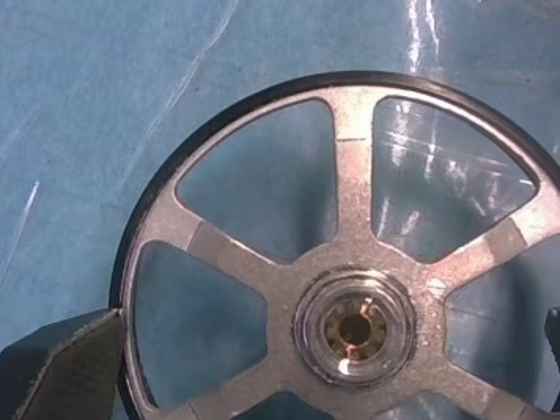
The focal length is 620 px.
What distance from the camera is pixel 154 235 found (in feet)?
0.328

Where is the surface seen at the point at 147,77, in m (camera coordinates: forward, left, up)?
(0.132, 0.028, 0.027)

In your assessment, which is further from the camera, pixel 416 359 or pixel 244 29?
pixel 244 29

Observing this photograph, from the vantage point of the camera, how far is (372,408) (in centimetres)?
9.4

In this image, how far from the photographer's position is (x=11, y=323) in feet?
0.397

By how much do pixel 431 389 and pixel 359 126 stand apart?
0.043m

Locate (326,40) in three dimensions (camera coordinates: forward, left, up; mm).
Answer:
(134, -10, 35)

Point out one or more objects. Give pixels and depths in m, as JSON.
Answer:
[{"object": "spoked rotor", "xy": [359, 321], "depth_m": 0.094}]

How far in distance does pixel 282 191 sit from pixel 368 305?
40 millimetres

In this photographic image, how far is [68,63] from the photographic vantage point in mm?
134

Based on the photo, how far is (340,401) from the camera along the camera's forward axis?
94 mm

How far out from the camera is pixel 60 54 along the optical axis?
13.4cm

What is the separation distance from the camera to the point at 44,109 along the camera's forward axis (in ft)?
0.431

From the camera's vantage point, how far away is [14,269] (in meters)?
0.123

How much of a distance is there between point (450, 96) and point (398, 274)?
0.029m

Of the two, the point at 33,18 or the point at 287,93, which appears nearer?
the point at 287,93

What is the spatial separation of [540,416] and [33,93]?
0.116 meters

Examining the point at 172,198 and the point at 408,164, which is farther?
the point at 408,164
